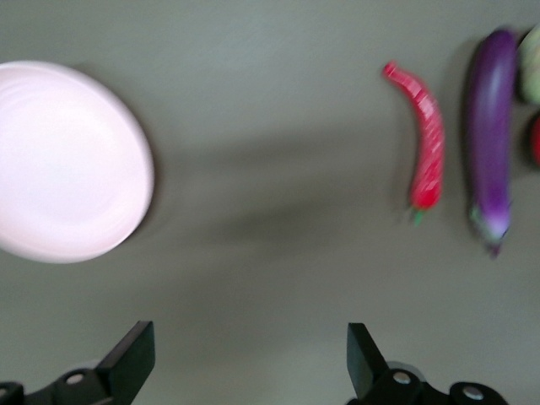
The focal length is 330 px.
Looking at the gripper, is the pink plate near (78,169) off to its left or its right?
left
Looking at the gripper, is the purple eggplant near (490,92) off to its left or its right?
right
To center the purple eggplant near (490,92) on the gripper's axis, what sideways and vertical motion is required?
right 22.2 cm, then up 15.9 cm
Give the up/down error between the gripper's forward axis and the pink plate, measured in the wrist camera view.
up 8.5 cm
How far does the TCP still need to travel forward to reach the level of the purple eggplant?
16.6 cm
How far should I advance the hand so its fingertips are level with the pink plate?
18.4 cm
